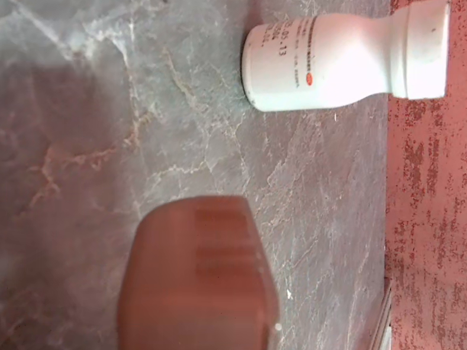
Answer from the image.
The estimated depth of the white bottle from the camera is 5.9 inches.
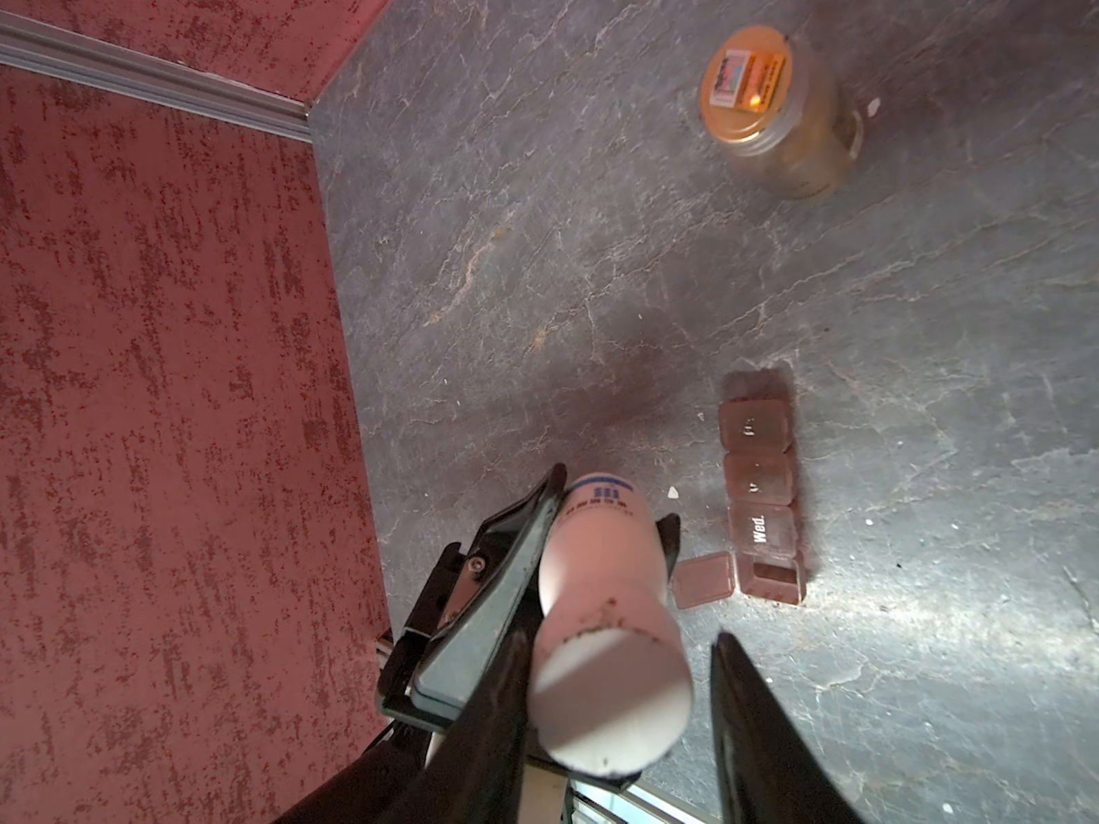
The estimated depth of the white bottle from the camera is 3.4 inches.
